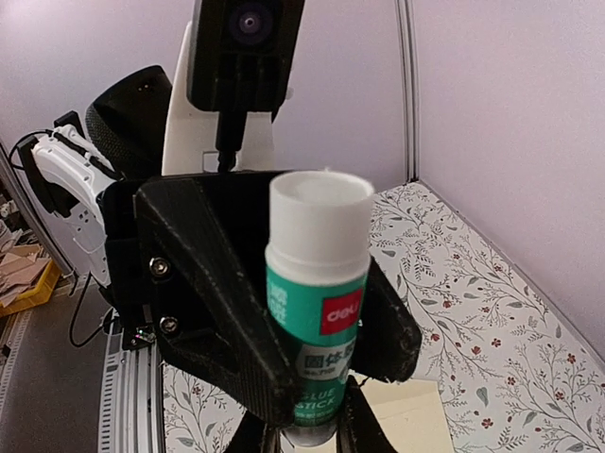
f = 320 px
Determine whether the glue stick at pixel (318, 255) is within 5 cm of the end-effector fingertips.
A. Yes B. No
B. No
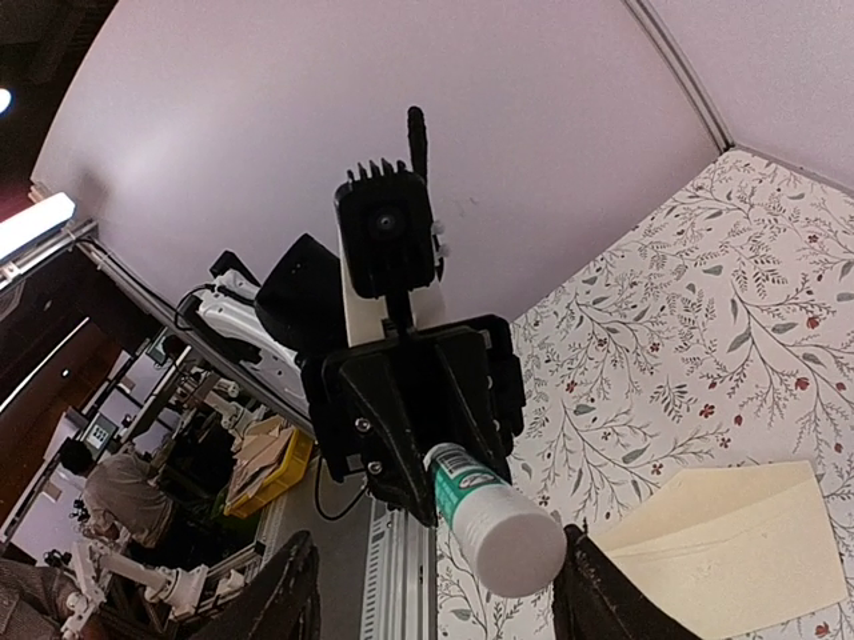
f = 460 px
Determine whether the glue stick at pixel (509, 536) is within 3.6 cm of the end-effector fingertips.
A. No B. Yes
B. Yes
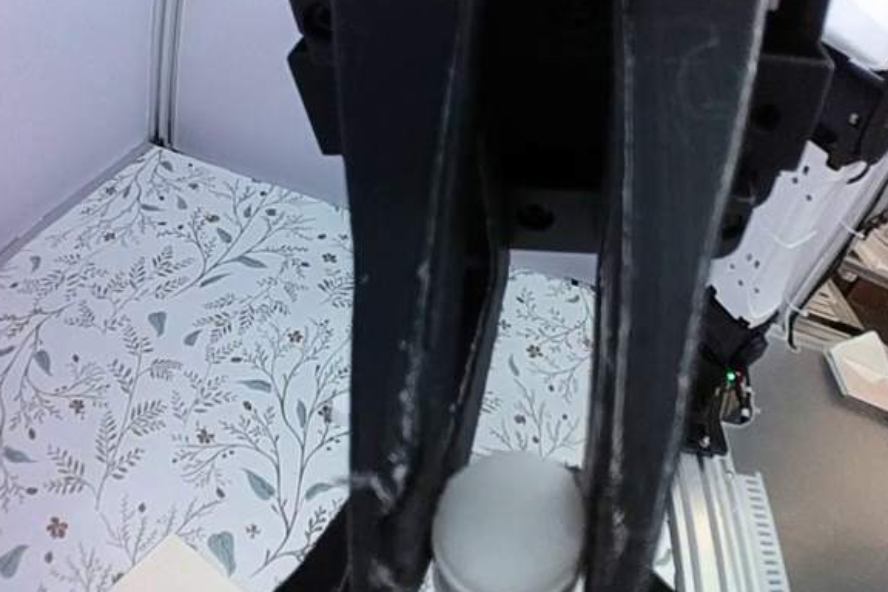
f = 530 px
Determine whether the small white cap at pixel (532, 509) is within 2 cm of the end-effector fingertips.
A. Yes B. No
B. No
